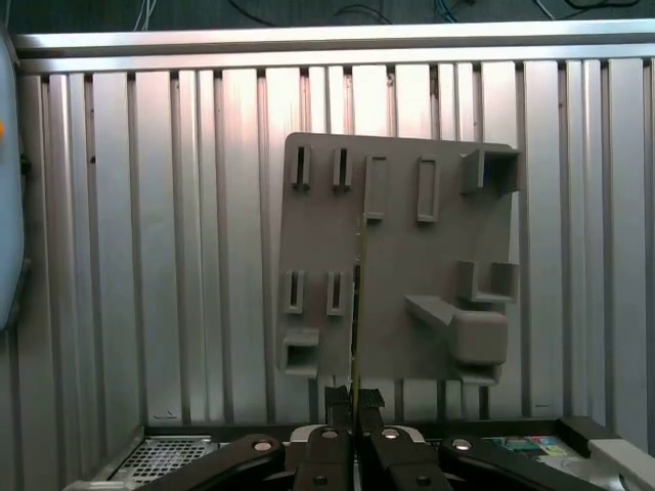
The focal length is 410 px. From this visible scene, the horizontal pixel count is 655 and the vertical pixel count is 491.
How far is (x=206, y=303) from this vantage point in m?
0.372

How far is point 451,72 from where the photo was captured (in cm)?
37.1

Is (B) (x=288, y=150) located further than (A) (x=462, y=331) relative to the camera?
Yes

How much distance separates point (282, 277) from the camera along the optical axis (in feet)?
1.198

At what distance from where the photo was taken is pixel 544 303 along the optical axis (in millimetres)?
373

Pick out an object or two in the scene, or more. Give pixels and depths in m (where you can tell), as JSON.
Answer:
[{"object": "ram", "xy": [357, 308]}, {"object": "holder", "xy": [399, 255], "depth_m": 0.365}]

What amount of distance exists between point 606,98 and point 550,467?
399 mm

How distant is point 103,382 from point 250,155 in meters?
0.250

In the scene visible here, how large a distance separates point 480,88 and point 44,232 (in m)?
0.425

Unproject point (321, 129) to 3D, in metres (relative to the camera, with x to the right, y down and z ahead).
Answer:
(-0.004, -0.112, 0.371)

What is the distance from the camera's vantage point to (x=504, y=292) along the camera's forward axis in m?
0.341

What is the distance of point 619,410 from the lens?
1.227ft

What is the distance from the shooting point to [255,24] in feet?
3.896

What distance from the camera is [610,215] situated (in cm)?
37.3

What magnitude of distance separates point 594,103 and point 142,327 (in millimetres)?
468

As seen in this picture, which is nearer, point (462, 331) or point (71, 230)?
point (462, 331)

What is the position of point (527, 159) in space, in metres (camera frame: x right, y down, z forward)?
(0.186, -0.085, 0.372)
